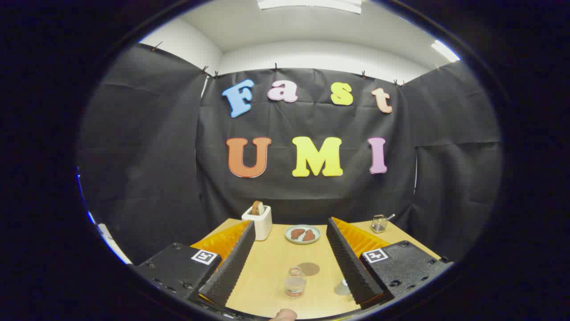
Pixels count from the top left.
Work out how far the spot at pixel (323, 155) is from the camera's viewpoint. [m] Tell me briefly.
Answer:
That's 0.960 m.
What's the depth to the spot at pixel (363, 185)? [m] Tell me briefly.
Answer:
It's 0.945 m away.
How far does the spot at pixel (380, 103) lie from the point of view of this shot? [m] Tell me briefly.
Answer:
Around 0.942 m.
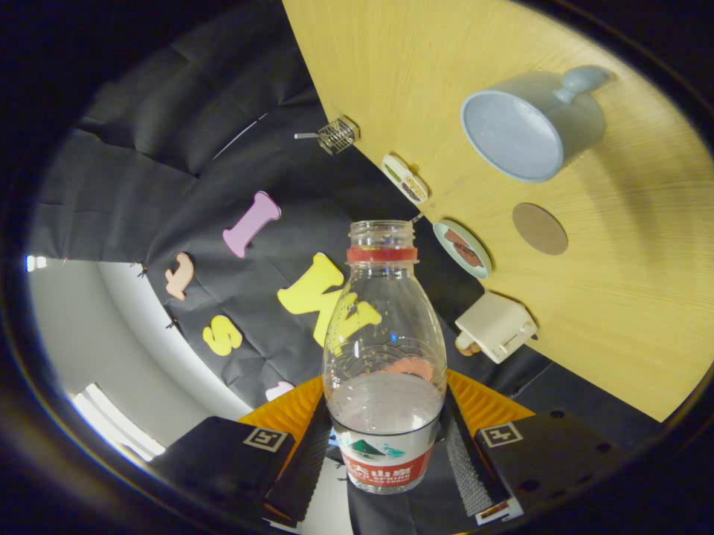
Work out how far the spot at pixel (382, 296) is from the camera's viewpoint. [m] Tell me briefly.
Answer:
That's 0.095 m.
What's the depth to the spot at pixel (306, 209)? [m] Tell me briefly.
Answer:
It's 0.858 m away.
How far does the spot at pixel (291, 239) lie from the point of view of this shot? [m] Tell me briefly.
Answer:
Around 0.883 m.
